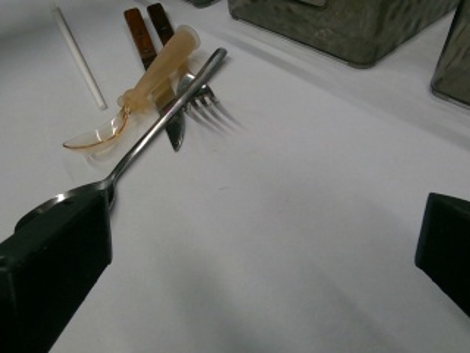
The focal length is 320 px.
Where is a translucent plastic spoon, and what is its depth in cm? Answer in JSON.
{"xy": [134, 103], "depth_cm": 20.9}
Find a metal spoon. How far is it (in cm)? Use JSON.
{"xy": [121, 166], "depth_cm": 18.5}
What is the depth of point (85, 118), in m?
0.226
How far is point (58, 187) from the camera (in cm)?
18.5
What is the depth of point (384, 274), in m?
0.126
